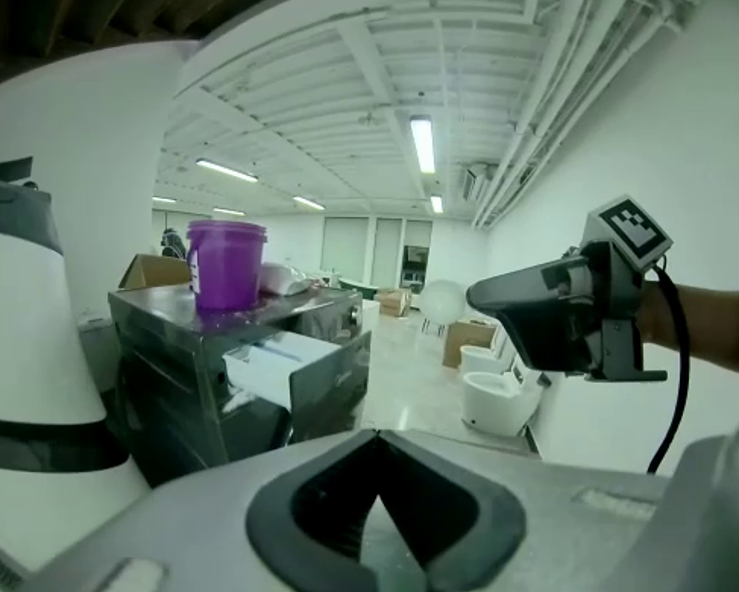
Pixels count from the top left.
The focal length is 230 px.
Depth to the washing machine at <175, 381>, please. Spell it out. One foot.
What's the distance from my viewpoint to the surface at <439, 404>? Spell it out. Seven feet.
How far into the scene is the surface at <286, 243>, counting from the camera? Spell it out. Seventeen feet.
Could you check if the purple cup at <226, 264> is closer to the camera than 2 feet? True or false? True.
